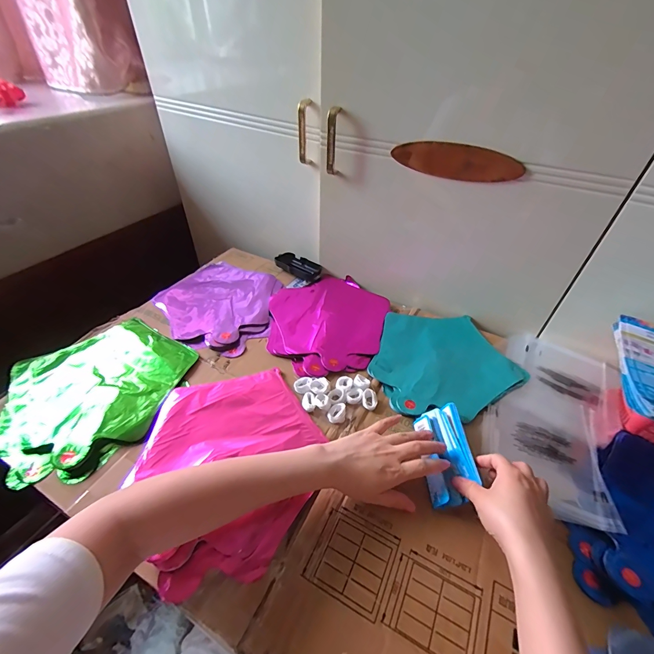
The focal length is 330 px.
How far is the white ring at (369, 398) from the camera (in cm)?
49.7
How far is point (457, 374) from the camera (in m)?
0.56
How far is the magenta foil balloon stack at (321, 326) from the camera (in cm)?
63.5
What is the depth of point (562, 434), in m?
0.49
